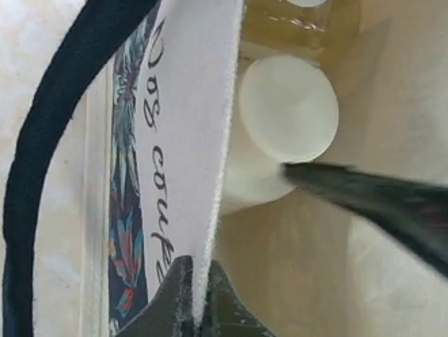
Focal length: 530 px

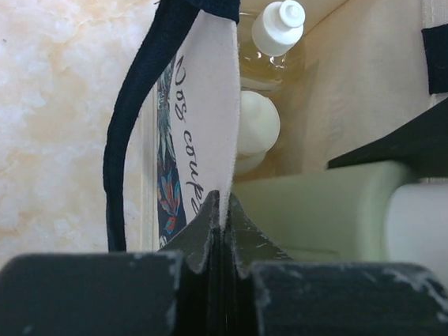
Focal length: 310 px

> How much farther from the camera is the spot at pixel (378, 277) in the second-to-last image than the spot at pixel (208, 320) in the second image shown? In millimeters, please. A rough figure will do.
158 mm
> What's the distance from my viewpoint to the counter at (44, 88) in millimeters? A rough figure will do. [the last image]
310 mm
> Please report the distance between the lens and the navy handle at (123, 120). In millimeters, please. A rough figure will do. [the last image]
170 mm
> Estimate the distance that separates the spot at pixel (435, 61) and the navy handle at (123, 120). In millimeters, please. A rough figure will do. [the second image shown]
179 mm
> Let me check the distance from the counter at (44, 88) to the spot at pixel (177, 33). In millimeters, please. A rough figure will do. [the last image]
242 mm
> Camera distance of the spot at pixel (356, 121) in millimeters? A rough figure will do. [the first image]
243 mm
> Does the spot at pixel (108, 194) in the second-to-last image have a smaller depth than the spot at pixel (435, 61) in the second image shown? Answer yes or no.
No
